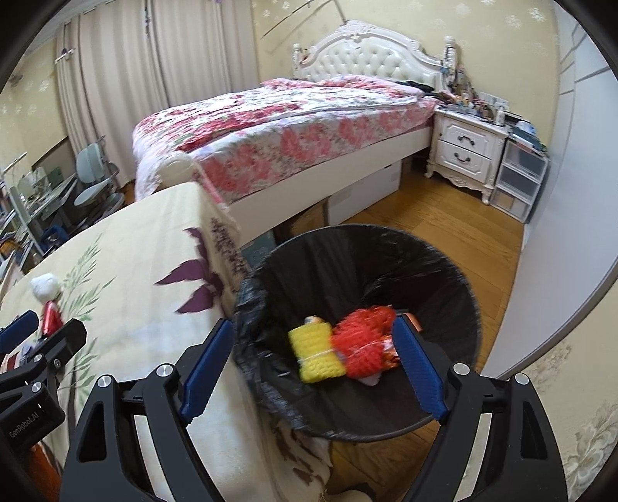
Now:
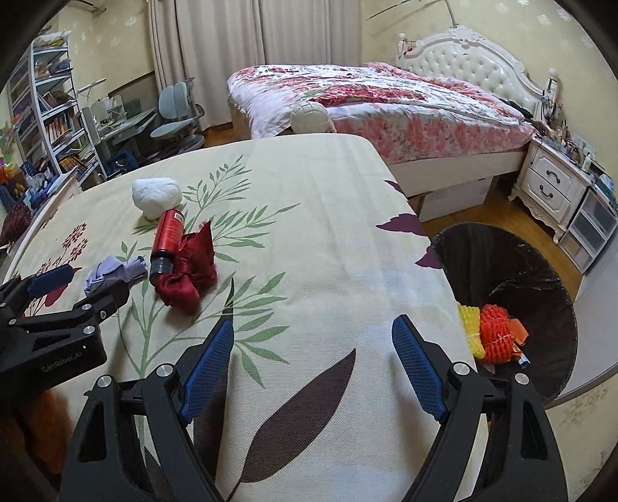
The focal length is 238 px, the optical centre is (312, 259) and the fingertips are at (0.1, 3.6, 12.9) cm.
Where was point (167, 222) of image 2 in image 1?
[47, 312]
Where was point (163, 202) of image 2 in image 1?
[49, 294]
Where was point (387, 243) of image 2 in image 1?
[158, 298]
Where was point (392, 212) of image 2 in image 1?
[175, 264]
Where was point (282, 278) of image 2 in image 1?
[96, 341]
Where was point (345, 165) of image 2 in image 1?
[160, 224]
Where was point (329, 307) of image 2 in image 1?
[114, 359]
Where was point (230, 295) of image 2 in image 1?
[75, 358]
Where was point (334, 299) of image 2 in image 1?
[117, 353]
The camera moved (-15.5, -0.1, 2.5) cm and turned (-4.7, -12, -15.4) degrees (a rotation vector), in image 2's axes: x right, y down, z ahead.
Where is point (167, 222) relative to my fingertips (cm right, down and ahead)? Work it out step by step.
Same point in image 1: (47, 312)
Lens distortion: too large to triangulate
Depth by eye ≈ 16.7 cm
Right of the camera ≈ -11.8 cm
Down from the camera ≈ -3.0 cm
From the fingertips = (right, down, depth) - fingertips = (-11.8, -3.0, 16.7) - (0.1, 3.6, 12.9) = (-11.9, -6.6, 3.8) cm
Is that point where the fingertips would close? no
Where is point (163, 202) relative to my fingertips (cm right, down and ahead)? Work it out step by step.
Same point in image 1: (49, 294)
Lens distortion: too large to triangulate
Depth by eye ≈ 19.7 cm
Right of the camera ≈ -14.7 cm
Down from the camera ≈ -5.6 cm
From the fingertips = (right, down, depth) - fingertips = (-14.7, -5.6, 19.7) - (0.1, 3.6, 12.9) = (-14.8, -9.2, 6.8) cm
Is that point where the fingertips would close? no
